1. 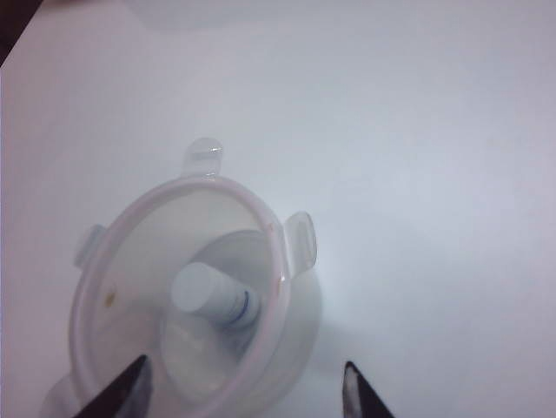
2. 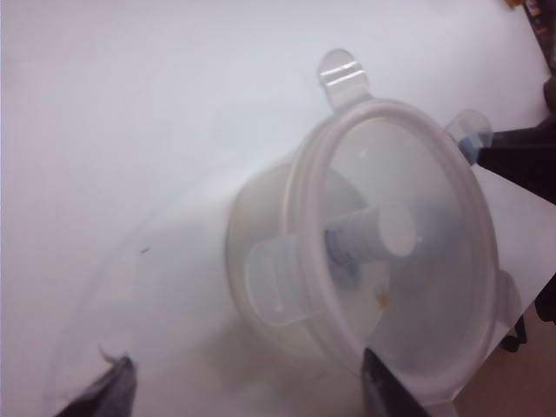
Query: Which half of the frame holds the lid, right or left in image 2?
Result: right
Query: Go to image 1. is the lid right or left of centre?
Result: left
